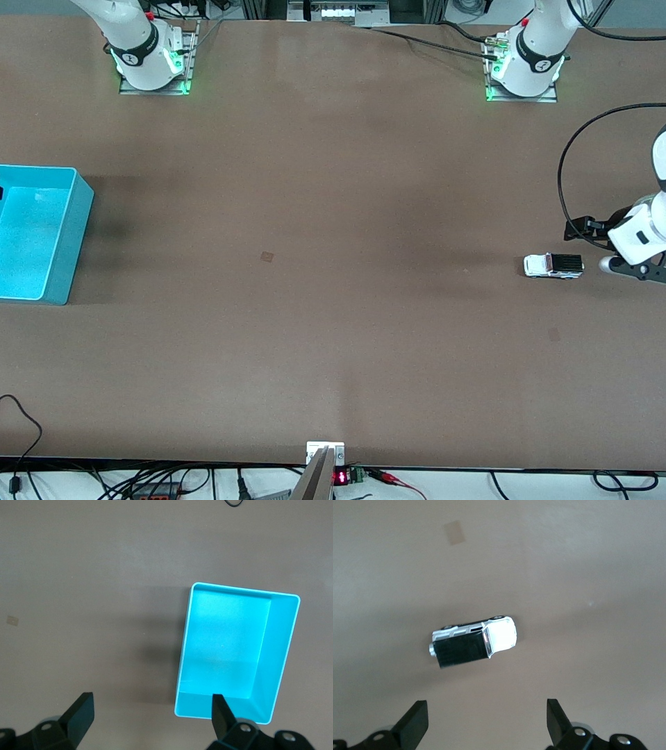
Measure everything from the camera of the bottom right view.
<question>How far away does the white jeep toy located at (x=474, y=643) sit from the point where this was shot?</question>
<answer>286 millimeters</answer>
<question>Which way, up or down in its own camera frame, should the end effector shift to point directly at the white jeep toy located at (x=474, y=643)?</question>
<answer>Up</answer>
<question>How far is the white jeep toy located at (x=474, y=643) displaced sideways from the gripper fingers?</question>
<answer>27 millimeters to the left</answer>
